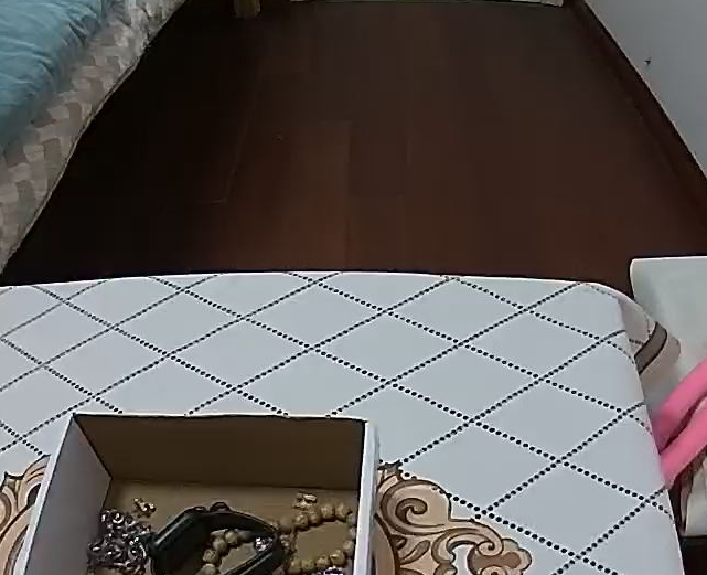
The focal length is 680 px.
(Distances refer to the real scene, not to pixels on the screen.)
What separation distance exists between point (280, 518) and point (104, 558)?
0.111 meters

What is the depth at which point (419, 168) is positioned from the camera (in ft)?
4.635

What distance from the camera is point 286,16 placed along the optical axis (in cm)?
210.8

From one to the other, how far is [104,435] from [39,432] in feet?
0.333

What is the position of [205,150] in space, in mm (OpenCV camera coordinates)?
(-333, -316, 1498)

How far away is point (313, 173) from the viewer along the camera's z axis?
4.608 ft

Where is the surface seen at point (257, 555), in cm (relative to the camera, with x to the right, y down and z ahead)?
(-5.3, 13.8, 33.5)

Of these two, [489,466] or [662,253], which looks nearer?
[489,466]

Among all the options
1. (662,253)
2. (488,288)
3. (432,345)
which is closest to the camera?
(432,345)

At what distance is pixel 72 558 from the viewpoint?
340 millimetres

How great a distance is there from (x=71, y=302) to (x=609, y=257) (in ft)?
3.212

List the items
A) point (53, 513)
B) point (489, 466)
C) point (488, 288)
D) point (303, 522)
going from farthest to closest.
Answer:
point (488, 288), point (489, 466), point (303, 522), point (53, 513)

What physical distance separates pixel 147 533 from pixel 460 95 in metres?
1.483

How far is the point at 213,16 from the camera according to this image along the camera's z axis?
2.153 metres

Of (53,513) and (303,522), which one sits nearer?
(53,513)

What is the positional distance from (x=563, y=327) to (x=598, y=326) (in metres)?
0.027

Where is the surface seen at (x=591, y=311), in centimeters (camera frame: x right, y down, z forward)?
(17.8, 1.4, 49.1)

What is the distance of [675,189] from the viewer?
1374mm

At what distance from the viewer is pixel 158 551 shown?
1.093ft

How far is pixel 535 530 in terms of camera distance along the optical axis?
0.365 metres

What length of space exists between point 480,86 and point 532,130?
23.6 centimetres

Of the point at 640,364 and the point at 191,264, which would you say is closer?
the point at 640,364

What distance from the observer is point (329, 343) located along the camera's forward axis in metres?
0.477
